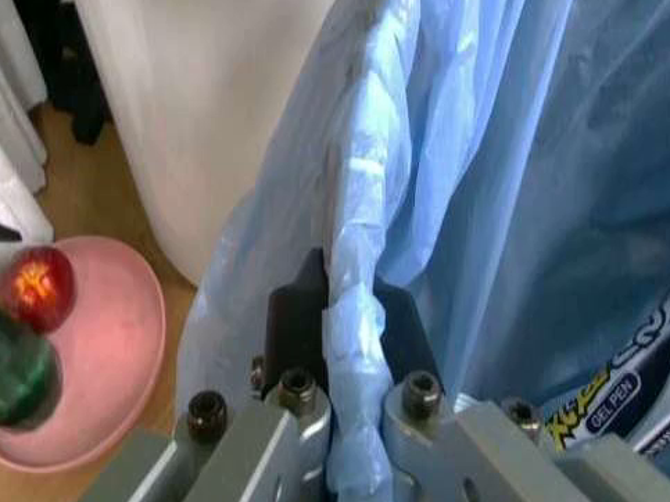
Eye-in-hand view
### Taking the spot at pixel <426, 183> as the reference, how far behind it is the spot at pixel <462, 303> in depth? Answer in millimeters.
66

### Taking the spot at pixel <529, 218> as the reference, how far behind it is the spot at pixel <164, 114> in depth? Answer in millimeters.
133

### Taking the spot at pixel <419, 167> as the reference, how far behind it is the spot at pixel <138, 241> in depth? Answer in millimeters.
409

